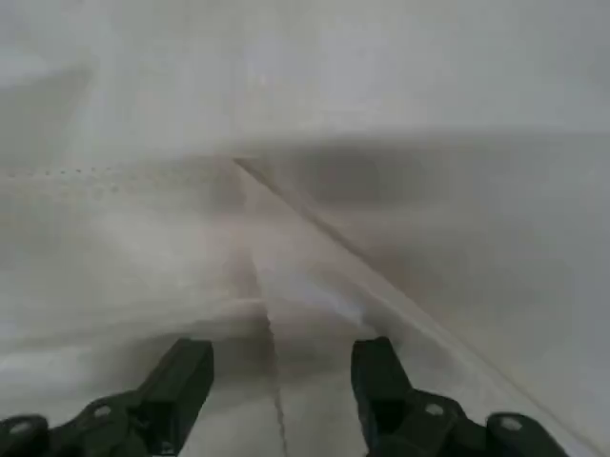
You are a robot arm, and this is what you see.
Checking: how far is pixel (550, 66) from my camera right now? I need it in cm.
I'd estimate 14.4 centimeters.
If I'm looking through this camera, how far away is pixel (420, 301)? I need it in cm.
That's 16.6 centimeters.
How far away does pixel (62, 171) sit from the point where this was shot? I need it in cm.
15.0 centimeters from the camera.
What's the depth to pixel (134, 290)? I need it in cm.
Roughly 15.9 centimeters.
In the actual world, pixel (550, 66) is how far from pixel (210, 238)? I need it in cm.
Best guess: 15.3 centimeters.
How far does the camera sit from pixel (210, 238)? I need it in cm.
It's 15.5 centimeters away.
